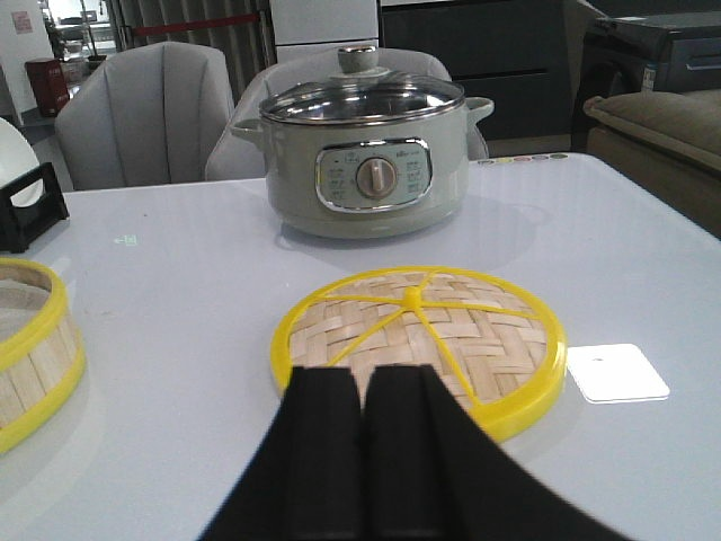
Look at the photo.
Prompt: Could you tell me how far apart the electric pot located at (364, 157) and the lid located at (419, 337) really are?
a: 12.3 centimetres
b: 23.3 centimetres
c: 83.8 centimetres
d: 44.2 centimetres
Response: b

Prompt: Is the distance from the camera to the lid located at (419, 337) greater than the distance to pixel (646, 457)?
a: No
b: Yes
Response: b

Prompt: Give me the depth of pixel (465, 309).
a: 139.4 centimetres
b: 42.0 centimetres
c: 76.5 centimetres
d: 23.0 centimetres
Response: b

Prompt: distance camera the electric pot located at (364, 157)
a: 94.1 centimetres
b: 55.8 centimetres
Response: b

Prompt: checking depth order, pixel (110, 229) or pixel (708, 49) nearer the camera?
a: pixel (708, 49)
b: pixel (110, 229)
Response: b

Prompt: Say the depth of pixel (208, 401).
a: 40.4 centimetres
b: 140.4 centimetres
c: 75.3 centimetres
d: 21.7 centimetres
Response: a

